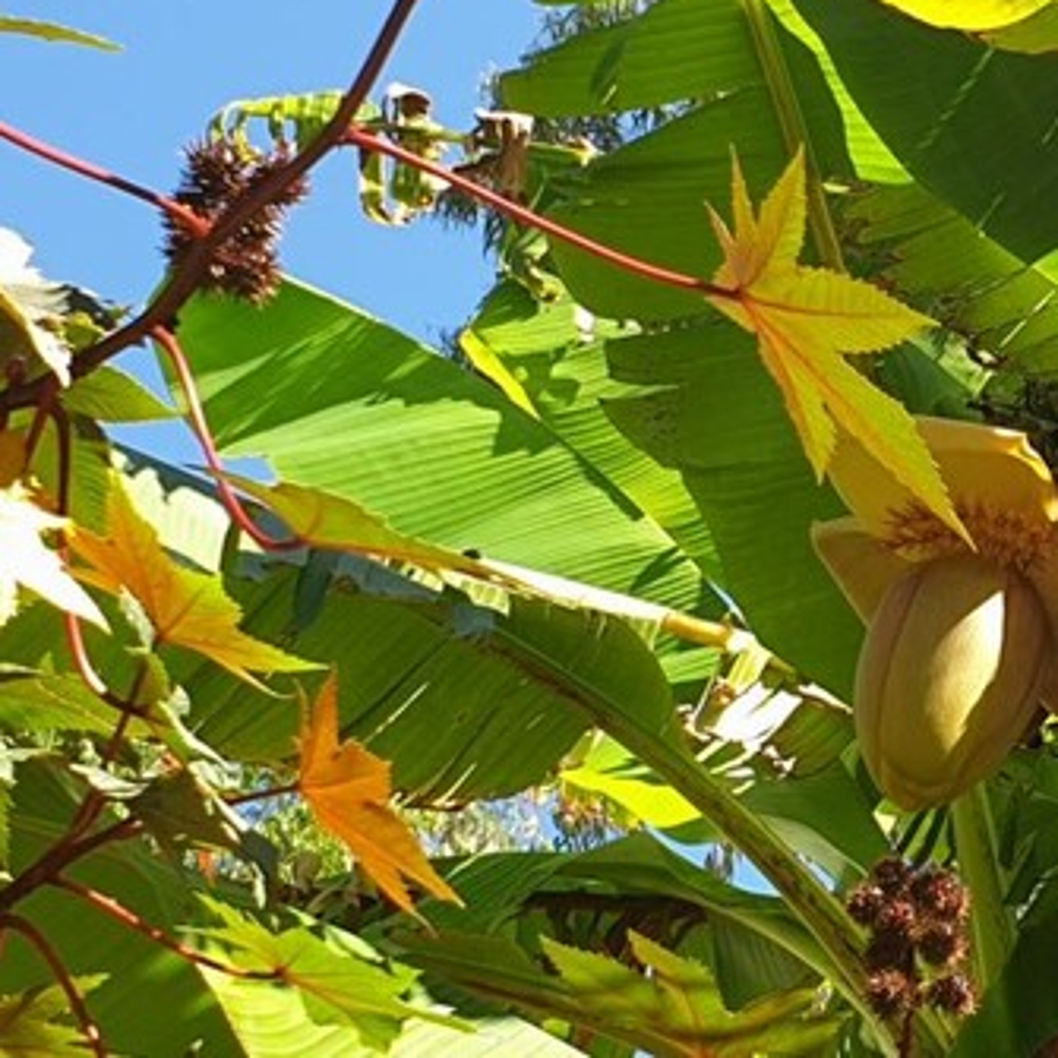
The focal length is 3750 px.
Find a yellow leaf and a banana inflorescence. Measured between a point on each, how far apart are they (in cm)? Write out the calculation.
Yellow leaf: at (822, 339), depth ≈ 159.3 cm
Banana inflorescence: at (983, 607), depth ≈ 213.7 cm
Offset in the image plane ≈ 14.0 cm
Depth offset = 213.7 - 159.3 = 54.4 cm
Distance = √(offset in the image plane² + depth offset²) = √(14.0² + 54.4²) = 56.2 cm
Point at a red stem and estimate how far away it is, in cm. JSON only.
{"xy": [532, 216], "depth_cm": 155.2}
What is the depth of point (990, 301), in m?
3.117
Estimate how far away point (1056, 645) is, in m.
2.174
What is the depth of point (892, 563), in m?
2.221
